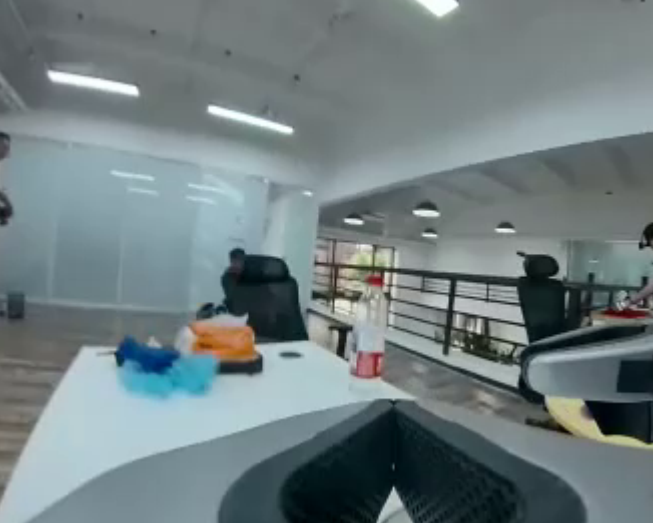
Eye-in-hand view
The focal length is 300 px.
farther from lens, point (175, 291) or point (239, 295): Point (175, 291)
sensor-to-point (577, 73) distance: 1.77 m
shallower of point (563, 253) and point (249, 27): Point (249, 27)
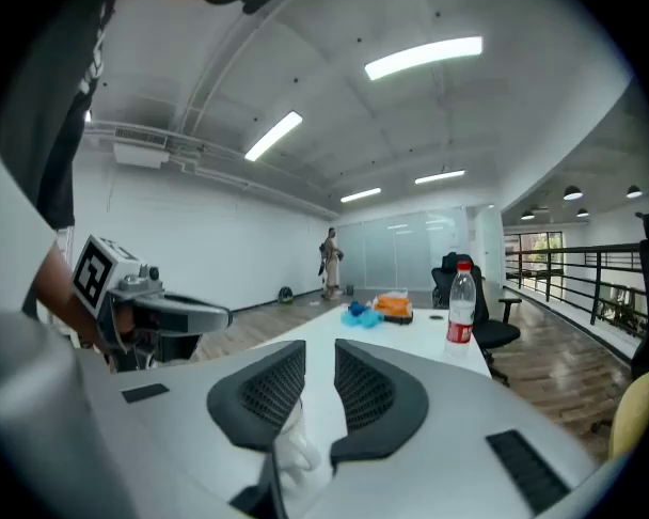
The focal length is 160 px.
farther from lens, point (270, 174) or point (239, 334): Point (270, 174)
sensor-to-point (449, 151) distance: 3.17 m
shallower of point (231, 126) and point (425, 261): Point (231, 126)
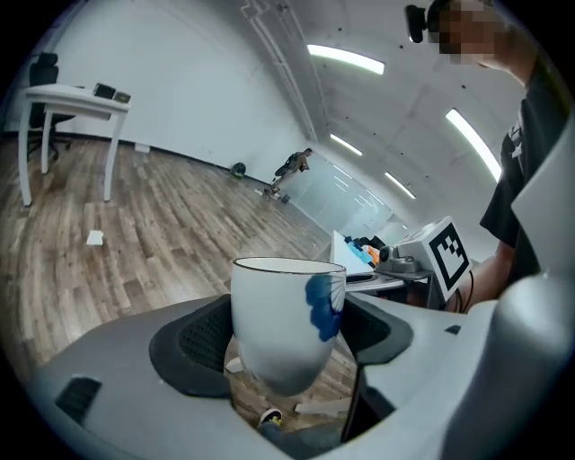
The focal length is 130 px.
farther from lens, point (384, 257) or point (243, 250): Point (243, 250)
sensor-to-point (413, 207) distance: 4.27 m
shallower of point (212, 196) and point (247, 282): Point (247, 282)
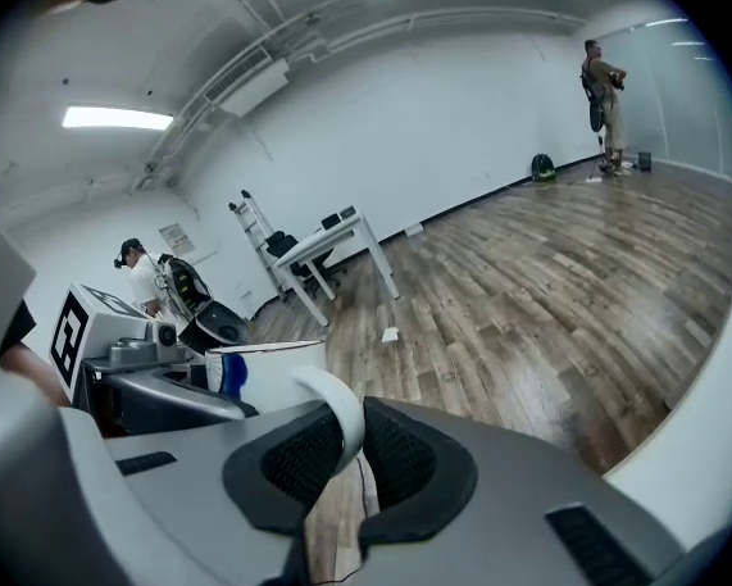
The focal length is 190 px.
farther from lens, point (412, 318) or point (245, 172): Point (245, 172)
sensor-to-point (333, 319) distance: 1.86 m
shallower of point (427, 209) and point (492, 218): Point (492, 218)
